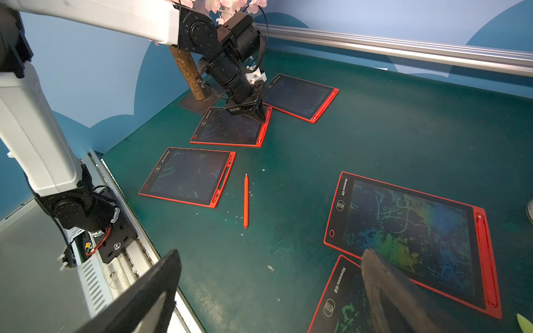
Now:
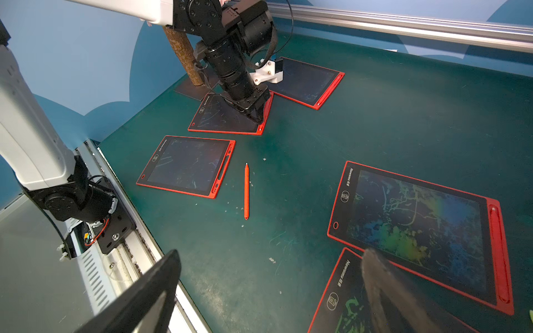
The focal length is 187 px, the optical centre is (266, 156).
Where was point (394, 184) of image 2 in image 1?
[387, 193]
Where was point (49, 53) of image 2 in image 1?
[62, 70]
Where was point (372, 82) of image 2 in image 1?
[365, 98]
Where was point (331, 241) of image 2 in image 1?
[328, 249]
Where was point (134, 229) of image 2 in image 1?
[135, 238]
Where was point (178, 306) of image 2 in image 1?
[177, 315]
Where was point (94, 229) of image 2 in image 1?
[95, 238]
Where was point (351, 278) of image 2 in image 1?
[346, 284]
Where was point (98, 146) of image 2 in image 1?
[102, 158]
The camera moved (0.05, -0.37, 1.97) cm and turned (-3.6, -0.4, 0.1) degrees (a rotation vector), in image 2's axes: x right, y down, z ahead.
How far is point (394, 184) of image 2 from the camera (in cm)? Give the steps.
Same point in image 1: (387, 193)
Lens distortion: small
Without the rotation = (387, 193) rotated by (3.6, 0.4, -0.1) degrees = (388, 181)
Parallax in x = 388 - 394 = -6 px, too small to triangulate
Depth by eye ≈ 33.7 cm
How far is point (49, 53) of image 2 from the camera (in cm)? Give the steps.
Same point in image 1: (62, 70)
Lens distortion: small, but non-square pixels can throw off triangulation
Depth by eye ≈ 45.2 cm
